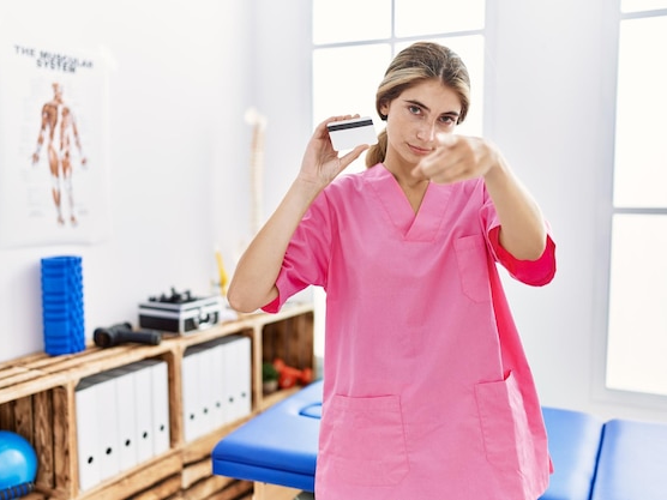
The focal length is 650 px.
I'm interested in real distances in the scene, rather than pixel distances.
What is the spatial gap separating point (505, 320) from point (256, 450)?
1.12m

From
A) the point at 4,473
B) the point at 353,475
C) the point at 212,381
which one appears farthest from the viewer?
the point at 212,381

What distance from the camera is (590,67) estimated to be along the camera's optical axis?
2.65 metres

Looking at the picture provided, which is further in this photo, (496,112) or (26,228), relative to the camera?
(496,112)

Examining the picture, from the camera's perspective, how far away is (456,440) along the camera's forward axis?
1.10 metres

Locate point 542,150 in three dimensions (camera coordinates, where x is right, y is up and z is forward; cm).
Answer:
(88, 42, 275)

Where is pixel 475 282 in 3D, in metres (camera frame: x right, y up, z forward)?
(0.23, -0.05, 1.08)

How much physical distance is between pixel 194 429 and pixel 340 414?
5.14 feet

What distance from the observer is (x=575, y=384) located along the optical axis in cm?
275

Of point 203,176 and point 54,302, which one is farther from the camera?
point 203,176

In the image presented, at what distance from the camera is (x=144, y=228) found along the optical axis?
2703 mm

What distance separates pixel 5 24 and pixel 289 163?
4.97 ft

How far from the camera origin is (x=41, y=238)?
2.25 m

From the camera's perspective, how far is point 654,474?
5.97ft

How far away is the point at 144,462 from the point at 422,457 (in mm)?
1526

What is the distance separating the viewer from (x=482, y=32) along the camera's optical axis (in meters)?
2.84

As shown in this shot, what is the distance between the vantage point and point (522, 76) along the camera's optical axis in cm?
277

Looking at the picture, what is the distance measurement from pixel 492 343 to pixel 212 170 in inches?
88.4

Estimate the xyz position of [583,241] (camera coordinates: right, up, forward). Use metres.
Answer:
(1.02, 0.03, 2.69)

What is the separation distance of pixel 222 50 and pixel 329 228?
227cm

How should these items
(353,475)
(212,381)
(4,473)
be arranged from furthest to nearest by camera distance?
(212,381)
(4,473)
(353,475)

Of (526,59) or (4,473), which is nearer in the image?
(4,473)

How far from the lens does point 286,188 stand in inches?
133
